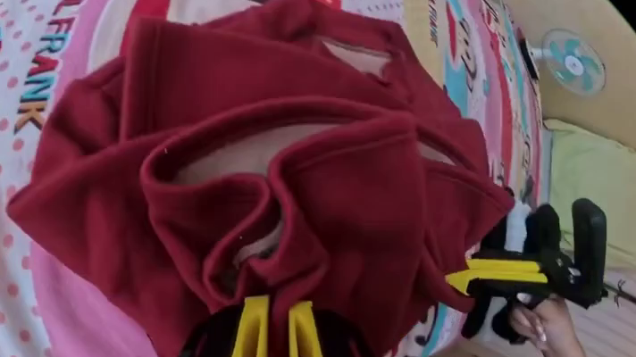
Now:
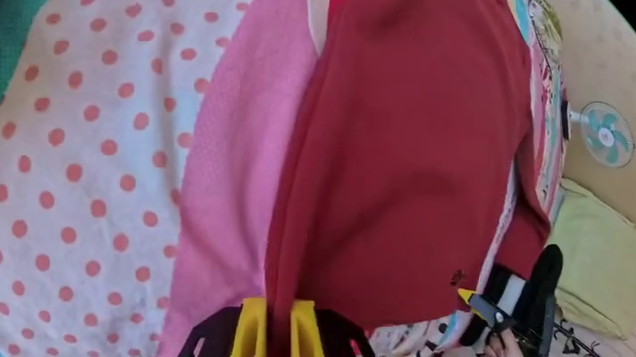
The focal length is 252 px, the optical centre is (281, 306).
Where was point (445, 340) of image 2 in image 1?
[436, 342]
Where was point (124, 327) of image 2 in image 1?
out of view
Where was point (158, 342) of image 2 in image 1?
out of view
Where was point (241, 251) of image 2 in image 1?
out of view
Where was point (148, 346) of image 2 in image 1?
out of view
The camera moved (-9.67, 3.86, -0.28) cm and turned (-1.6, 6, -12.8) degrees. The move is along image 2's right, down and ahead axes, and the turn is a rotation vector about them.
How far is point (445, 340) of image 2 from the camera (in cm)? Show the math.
In image 1: (436, 342)
Lens distortion: too large to triangulate
Depth ≈ 39.6 cm
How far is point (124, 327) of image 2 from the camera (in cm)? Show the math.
In image 1: out of view, so can't triangulate
Depth ≈ 11.7 cm
